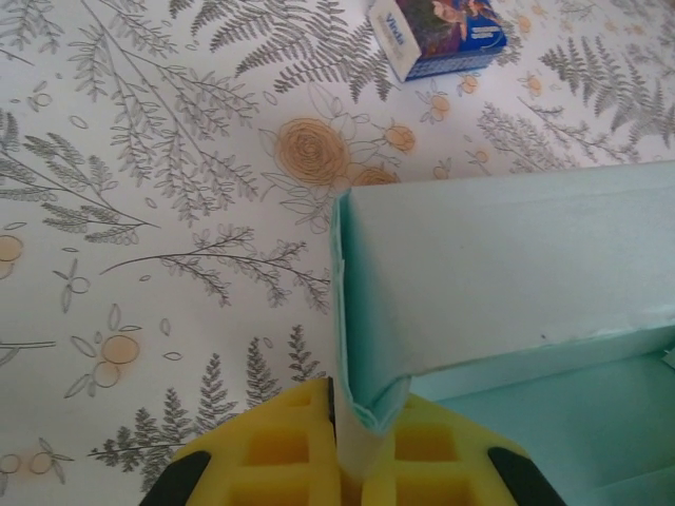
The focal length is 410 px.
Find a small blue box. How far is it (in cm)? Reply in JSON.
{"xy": [427, 37], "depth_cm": 23.3}
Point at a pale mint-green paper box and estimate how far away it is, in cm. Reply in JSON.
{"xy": [509, 299], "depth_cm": 5.5}
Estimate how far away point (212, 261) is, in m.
0.182
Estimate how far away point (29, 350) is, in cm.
14.9
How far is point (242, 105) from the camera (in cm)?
21.0
